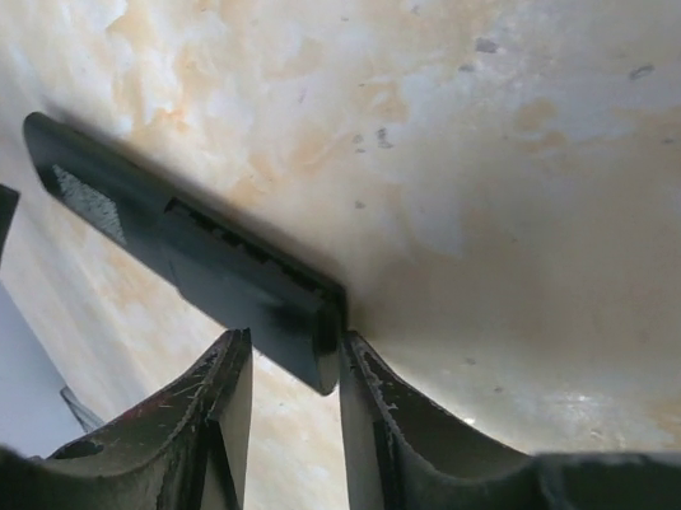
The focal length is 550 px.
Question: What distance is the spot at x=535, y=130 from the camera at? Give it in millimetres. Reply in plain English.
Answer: Estimated at 88 mm.

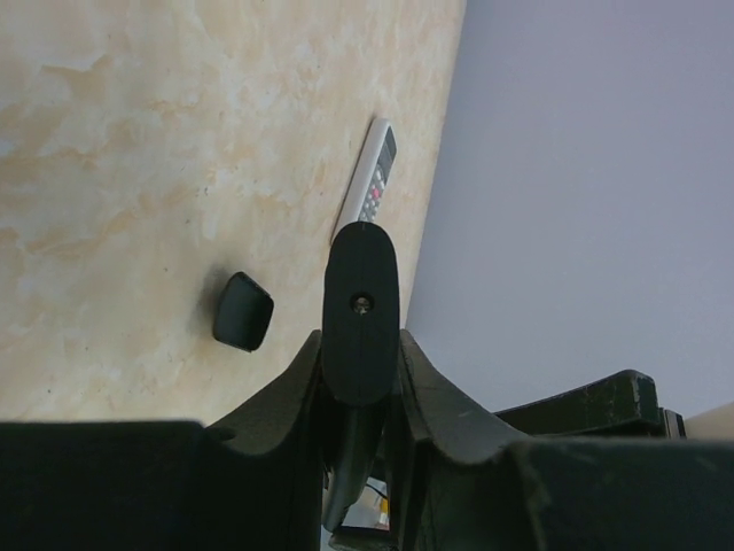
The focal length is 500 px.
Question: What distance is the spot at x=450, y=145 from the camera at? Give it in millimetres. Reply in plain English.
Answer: Estimated at 822 mm.

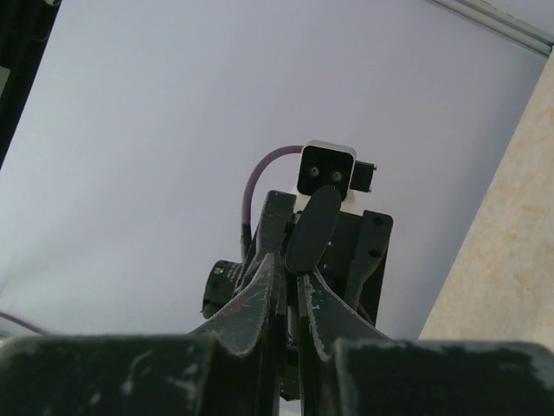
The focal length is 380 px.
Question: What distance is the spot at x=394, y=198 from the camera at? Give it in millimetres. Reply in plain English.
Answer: Estimated at 779 mm.

